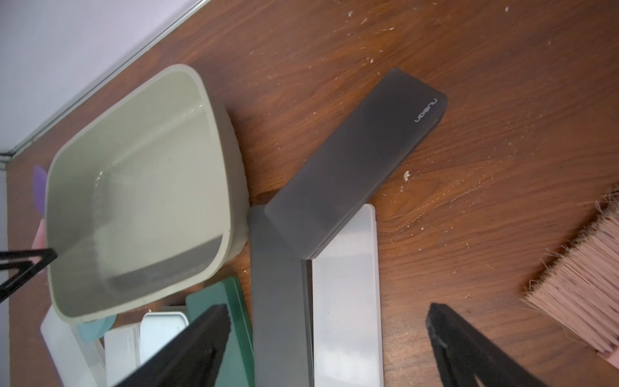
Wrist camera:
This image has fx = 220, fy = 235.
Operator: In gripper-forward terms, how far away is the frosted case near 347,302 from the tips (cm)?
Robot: approx. 8.8 cm
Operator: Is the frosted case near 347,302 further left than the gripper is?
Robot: no
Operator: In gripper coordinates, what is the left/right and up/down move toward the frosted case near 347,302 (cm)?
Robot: right: 2.9 cm / down: 10.0 cm
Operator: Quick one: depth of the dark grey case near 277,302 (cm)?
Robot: approx. 24.3 cm
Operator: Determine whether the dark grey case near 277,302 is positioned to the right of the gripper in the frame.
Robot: no
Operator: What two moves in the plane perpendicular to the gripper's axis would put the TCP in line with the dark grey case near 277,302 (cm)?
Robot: left: 4.6 cm / down: 12.1 cm
